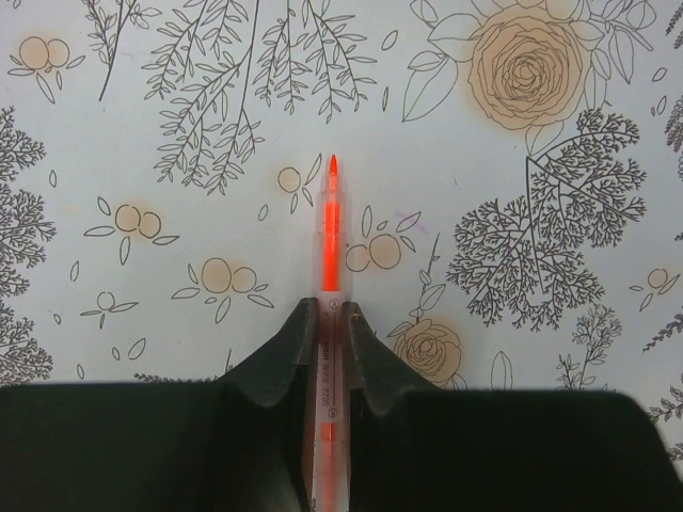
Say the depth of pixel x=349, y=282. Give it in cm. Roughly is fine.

15 centimeters

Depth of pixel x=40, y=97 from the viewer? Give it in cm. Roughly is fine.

14 centimeters

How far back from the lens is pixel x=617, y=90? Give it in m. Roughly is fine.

0.14 meters

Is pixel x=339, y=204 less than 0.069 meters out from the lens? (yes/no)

no

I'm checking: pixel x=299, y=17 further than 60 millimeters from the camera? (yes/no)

yes

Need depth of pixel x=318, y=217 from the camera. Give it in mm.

148 millimeters

